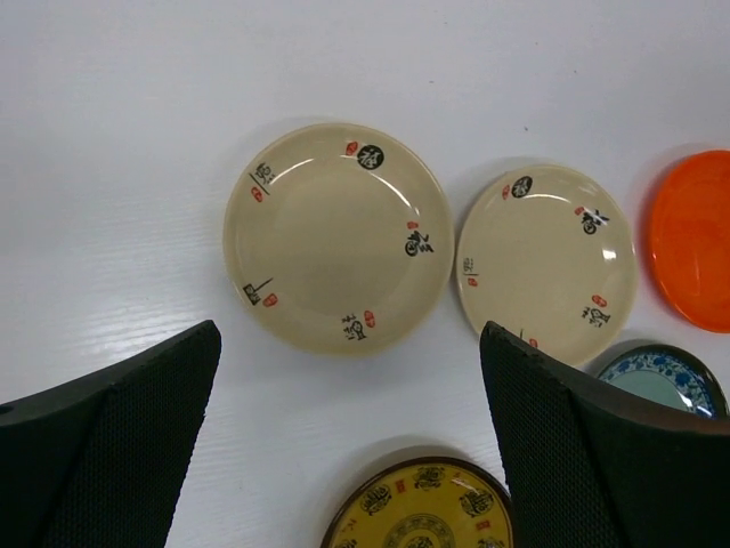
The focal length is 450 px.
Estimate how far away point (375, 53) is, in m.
0.315
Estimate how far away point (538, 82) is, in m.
0.345
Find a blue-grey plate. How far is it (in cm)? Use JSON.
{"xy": [663, 373], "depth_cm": 35.7}
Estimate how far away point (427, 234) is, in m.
0.316
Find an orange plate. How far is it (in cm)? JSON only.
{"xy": [690, 223], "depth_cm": 36.8}
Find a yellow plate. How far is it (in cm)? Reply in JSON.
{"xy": [431, 501], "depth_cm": 31.1}
